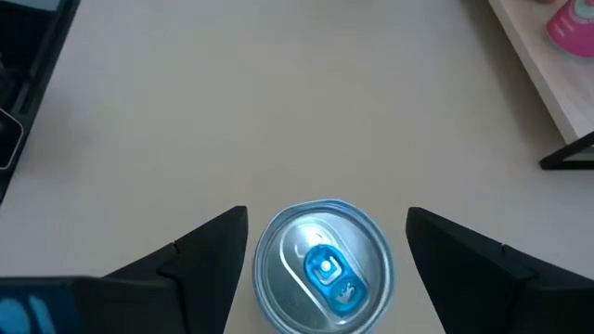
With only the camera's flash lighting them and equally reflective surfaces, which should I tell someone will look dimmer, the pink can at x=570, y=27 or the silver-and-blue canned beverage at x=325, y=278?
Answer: the pink can
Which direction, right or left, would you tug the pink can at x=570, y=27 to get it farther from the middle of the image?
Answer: right
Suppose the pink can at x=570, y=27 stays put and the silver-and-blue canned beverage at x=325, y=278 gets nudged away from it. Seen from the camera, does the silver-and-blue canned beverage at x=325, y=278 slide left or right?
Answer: left
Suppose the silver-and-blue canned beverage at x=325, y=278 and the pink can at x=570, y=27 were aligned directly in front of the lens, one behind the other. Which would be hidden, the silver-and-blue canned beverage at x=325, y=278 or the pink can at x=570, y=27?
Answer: the pink can
